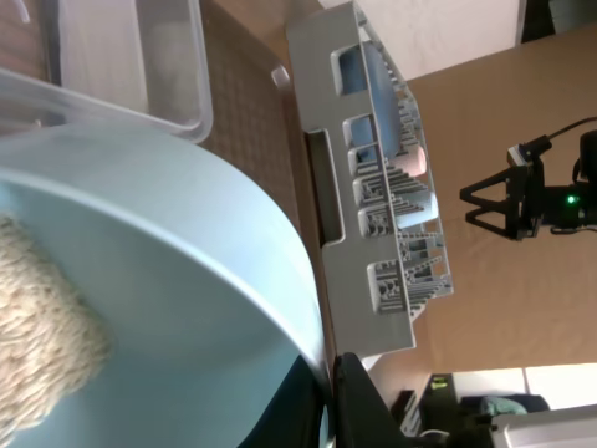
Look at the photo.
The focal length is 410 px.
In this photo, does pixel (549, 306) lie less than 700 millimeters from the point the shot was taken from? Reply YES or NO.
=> NO.
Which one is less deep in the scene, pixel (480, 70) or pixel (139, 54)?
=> Pixel (139, 54).
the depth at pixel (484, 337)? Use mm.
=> 1022 millimeters.
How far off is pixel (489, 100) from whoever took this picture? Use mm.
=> 1029 millimeters.
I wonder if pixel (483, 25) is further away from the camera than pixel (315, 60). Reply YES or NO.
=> YES.
